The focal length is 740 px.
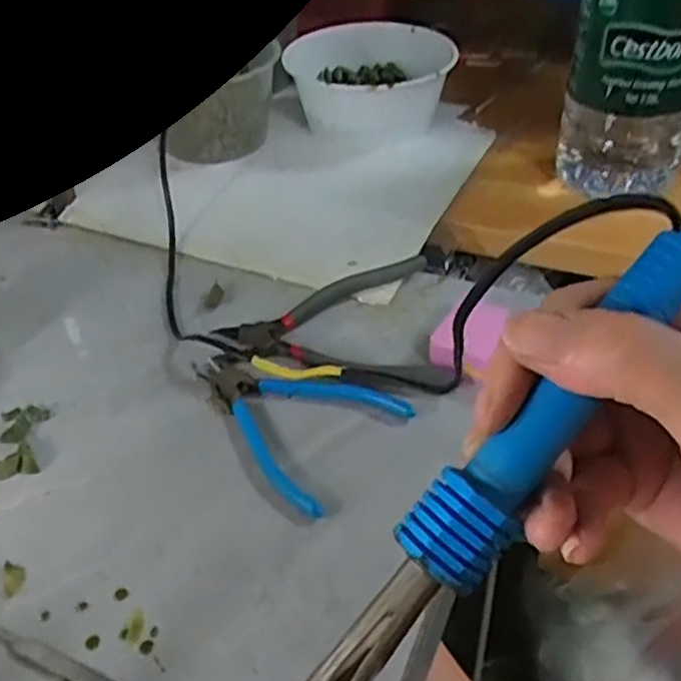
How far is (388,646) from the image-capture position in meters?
0.196

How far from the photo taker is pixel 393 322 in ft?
1.840

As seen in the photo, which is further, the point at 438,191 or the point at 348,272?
the point at 438,191

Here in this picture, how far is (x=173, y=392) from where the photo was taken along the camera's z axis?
1.684 feet

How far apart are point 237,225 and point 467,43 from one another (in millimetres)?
540

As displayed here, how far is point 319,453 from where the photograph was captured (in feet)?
1.521

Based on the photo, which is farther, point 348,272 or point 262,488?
point 348,272

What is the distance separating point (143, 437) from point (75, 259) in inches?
9.79

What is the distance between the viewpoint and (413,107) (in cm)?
72.3

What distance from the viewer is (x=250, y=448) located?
469 millimetres

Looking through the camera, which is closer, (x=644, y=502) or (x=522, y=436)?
(x=522, y=436)

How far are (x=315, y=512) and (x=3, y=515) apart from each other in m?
0.189

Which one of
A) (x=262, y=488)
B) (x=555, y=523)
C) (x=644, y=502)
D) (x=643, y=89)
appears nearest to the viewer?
(x=555, y=523)

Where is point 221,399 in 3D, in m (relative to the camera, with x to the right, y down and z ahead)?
(-0.080, 0.040, 0.500)

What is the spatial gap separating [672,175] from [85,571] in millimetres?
621

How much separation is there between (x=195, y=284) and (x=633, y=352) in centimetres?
46.5

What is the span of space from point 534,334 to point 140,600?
29.3 cm

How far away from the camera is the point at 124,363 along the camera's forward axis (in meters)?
0.541

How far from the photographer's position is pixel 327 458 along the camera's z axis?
0.460m

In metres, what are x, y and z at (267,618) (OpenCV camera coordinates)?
(-0.037, 0.143, 0.381)

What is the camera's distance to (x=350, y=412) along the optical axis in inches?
19.25

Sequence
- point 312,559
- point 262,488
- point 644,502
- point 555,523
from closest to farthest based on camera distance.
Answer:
point 555,523
point 644,502
point 312,559
point 262,488

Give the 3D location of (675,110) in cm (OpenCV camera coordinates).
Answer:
(30.5, -21.0, 67.9)
